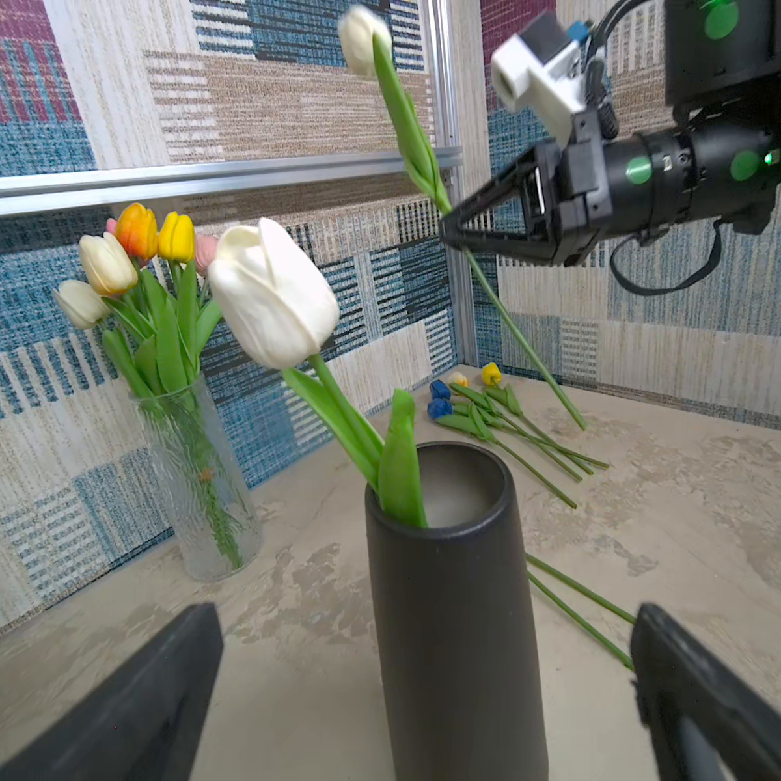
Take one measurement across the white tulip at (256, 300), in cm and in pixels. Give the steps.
Real size: about 3.2 cm
Edge pixels: (225, 320), (315, 265)
Apparent size = sqrt((315 - 225)^2 + (320 - 265)^2) = 105 px
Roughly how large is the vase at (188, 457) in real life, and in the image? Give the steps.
Real size: about 19.6 cm
Edge pixels: (164, 394), (233, 573)
Apparent size = sqrt((233 - 164)^2 + (573 - 394)^2) = 192 px
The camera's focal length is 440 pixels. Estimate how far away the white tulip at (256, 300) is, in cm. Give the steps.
Distance from the camera = focal length * real size / apparent size = 440 * 3.2 / 105 = 13.4 cm
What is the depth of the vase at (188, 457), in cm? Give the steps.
Distance from the camera = focal length * real size / apparent size = 440 * 19.6 / 192 = 44.9 cm
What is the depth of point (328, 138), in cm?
65.7
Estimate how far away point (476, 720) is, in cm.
21.0
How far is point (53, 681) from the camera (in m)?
0.388
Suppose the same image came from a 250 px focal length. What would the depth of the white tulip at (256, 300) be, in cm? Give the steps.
Distance from the camera = focal length * real size / apparent size = 250 * 3.2 / 105 = 7.6 cm
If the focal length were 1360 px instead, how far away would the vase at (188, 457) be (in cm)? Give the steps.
Distance from the camera = focal length * real size / apparent size = 1360 * 19.6 / 192 = 138.8 cm
